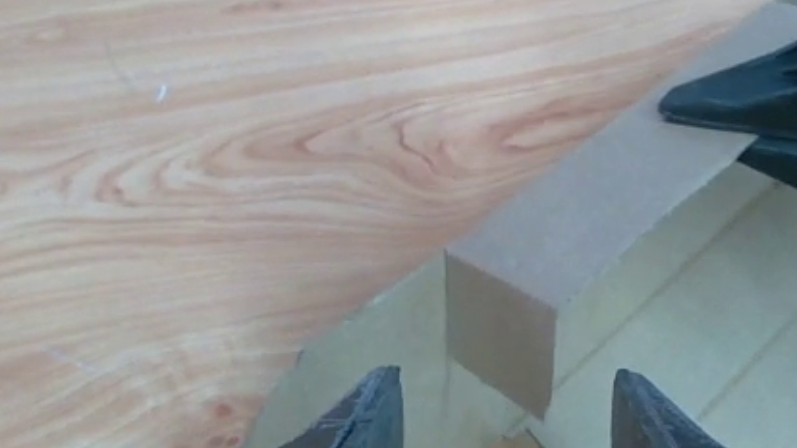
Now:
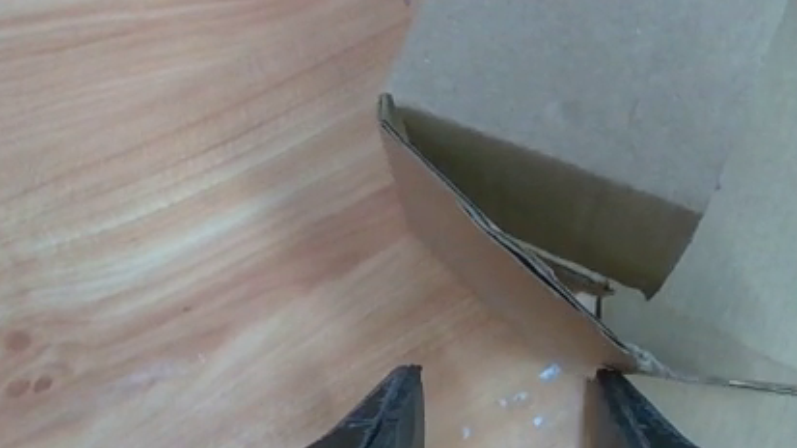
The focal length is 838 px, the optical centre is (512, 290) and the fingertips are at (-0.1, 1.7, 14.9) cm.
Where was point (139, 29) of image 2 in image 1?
[336, 236]
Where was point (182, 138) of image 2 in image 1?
[348, 305]
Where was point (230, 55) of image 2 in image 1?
[387, 261]
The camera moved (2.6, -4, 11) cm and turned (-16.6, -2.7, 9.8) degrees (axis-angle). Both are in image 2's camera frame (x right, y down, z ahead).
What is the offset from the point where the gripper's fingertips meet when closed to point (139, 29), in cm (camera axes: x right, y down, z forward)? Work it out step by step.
In image 1: (336, 236)
Lens distortion: small
Corrected for the turn = (336, 236) rotated by (16.6, 2.7, -9.8) degrees = (340, 13)
Shift in x = 340 - 139 = 201 px
Pixels from centre = 340 - 512 = -172 px
Depth = (focal length * move right - pixels from centre * move ahead) / shift = (838 * 2.6 - (-172) * 11) / 201 = (2178.8 - (-1892)) / 201 = 4070.8 / 201 = 20.3 cm
Right of the camera = (x - centre x) * depth / focal length = (139 - 512) * 20.3 / 838 = -9.0 cm
Down from the camera = (y - centre y) * depth / focal length = (29 - 290) * 20.3 / 838 = -6.3 cm
From the fingertips = (right, down, depth) - fingertips = (-9.0, -6.3, 20.3) - (-0.1, 1.7, 14.9) = (-8.9, -8.0, 5.4) cm
If I closed now, would that point be between the fingertips? no
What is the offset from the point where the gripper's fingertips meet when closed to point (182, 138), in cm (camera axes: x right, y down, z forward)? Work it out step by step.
In image 1: (348, 305)
Lens distortion: small
Corrected for the turn = (348, 305) rotated by (16.6, 2.7, -9.8) degrees = (368, 84)
Shift in x = 368 - 182 = 186 px
Pixels from centre = 368 - 512 = -144 px
Depth = (focal length * move right - pixels from centre * move ahead) / shift = (838 * 2.6 - (-144) * 11) / 186 = (2178.8 - (-1584)) / 186 = 3762.8 / 186 = 20.2 cm
Right of the camera = (x - centre x) * depth / focal length = (182 - 512) * 20.2 / 838 = -8.0 cm
Down from the camera = (y - centre y) * depth / focal length = (138 - 290) * 20.2 / 838 = -3.7 cm
From the fingertips = (right, down, depth) - fingertips = (-8.0, -3.7, 20.2) - (-0.1, 1.7, 14.9) = (-7.9, -5.4, 5.3) cm
If I closed now, would that point be between the fingertips? no
